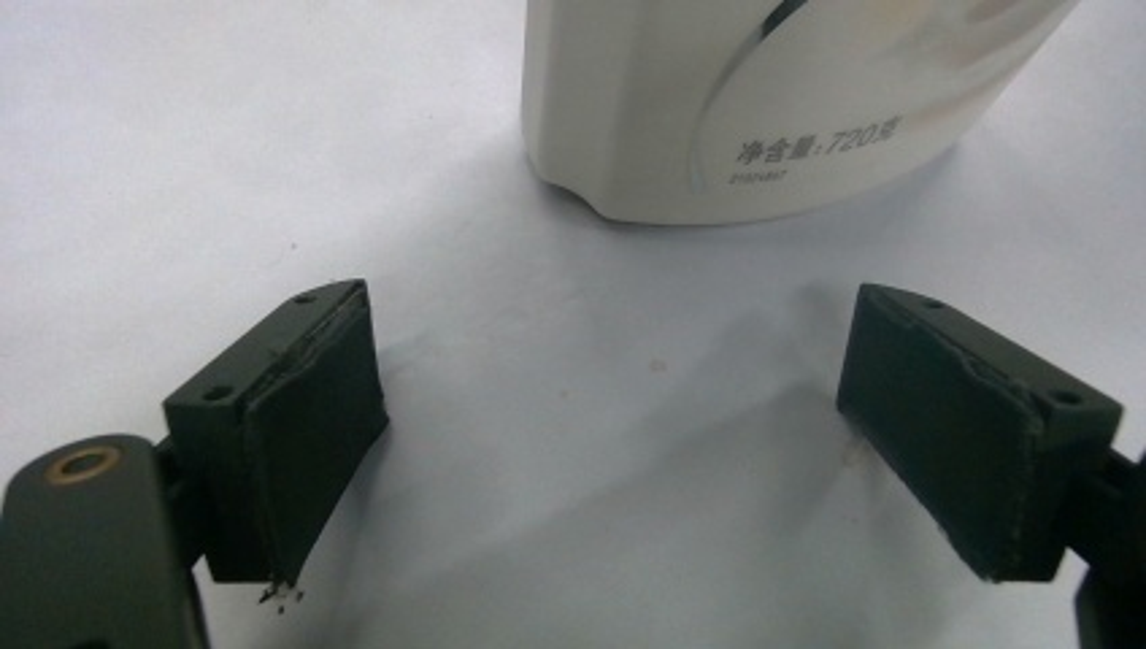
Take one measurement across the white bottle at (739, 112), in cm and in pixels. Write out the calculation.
Real size ~ 8.9 cm
Endpoints: (525, 112), (979, 112)
Apparent size = 979 - 525 = 454 px
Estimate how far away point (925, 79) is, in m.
0.093
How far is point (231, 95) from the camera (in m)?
0.135
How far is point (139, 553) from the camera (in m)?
0.050
